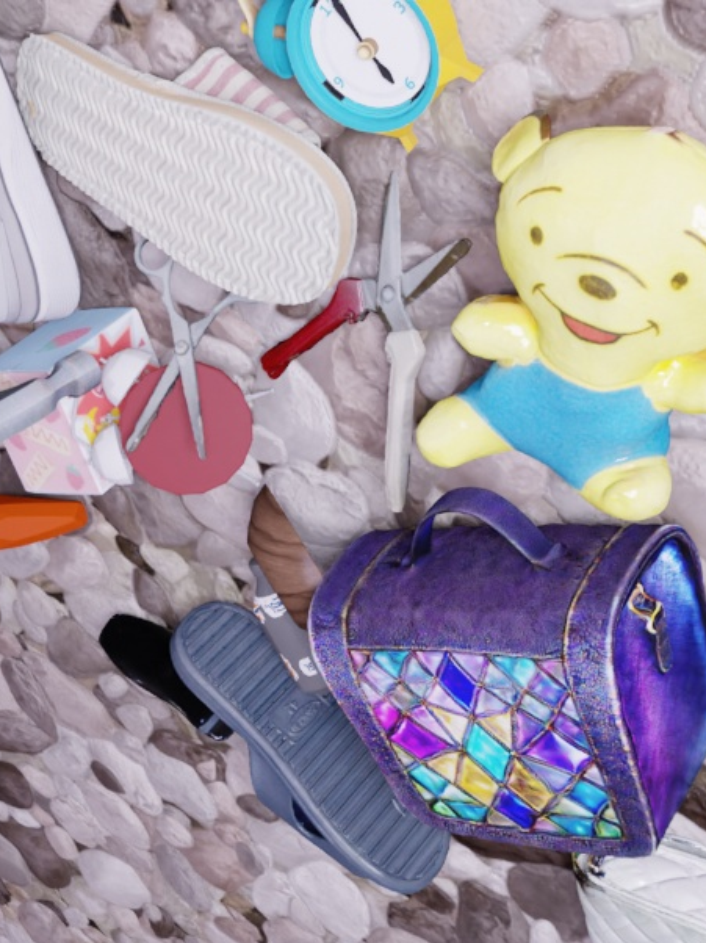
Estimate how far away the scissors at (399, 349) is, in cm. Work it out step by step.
Opposite edges: (397, 171), (391, 512)
Real size across the view ~ 19.9 cm
Apparent size = sqrt((397 - 391)**2 + (512 - 171)**2) = 341 px
Focal length ~ 1440 px
Depth = focal length * real size / apparent size = 1440 * 19.9 / 341 = 84.0 cm
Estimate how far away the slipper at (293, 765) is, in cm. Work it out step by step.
Opposite edges: (183, 618), (419, 892)
Real size across the view ~ 27.0 cm
Apparent size = sqrt((419 - 183)**2 + (892 - 618)**2) = 362 px
Depth = focal length * real size / apparent size = 1440 * 27.0 / 362 = 107.4 cm
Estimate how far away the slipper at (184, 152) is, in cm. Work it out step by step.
Opposite edges: (15, 88), (354, 249)
Real size across the view ~ 21.5 cm
Apparent size = sqrt((354 - 15)**2 + (249 - 88)**2) = 375 px
Depth = focal length * real size / apparent size = 1440 * 21.5 / 375 = 82.6 cm
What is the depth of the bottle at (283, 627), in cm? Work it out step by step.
Opposite edges: (249, 561), (327, 694)
Real size across the view ~ 11.0 cm
Apparent size = sqrt((327 - 249)**2 + (694 - 561)**2) = 154 px
Depth = focal length * real size / apparent size = 1440 * 11.0 / 154 = 102.9 cm
